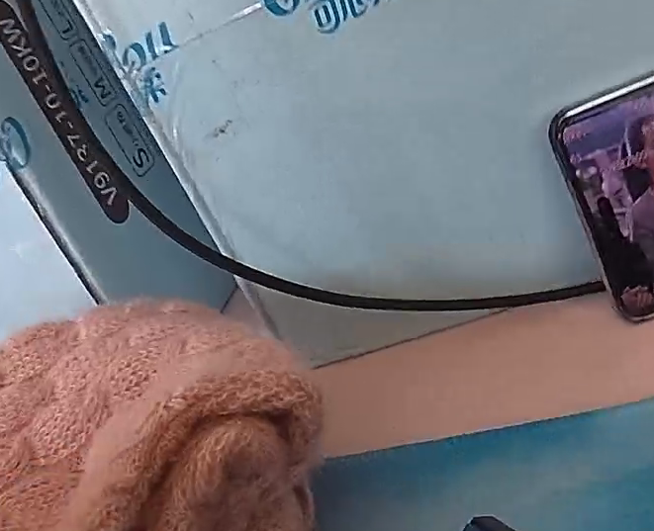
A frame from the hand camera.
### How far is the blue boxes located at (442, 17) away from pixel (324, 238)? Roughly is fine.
4 inches or so.

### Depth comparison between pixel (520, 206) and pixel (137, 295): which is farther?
Pixel (137, 295).

